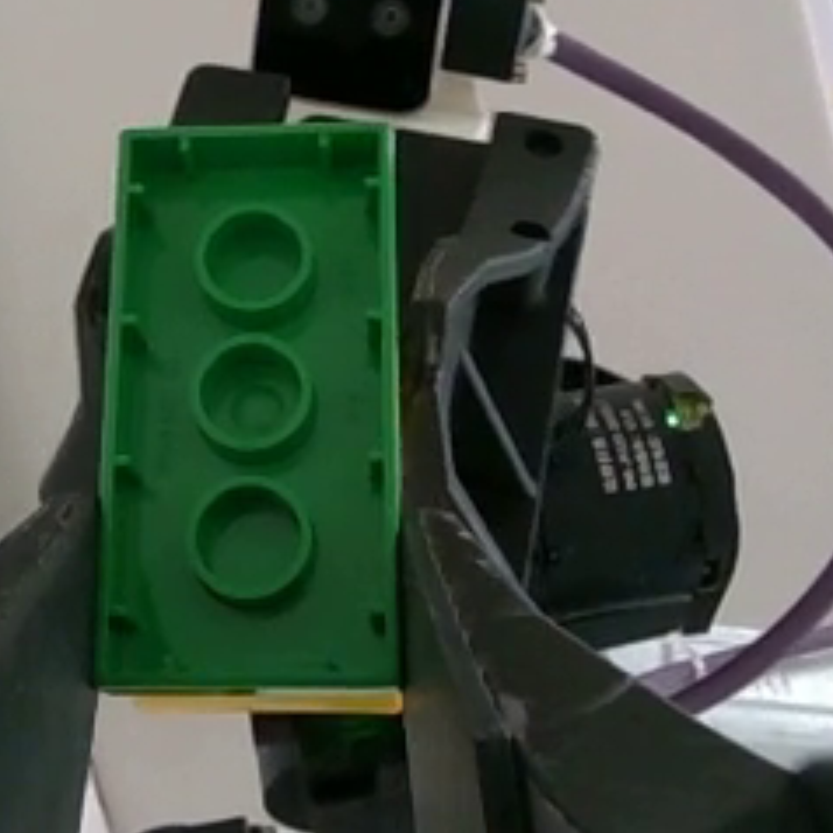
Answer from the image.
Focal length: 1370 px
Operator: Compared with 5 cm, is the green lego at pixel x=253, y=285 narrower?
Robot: yep
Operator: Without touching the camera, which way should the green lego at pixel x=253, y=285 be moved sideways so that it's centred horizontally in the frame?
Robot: right
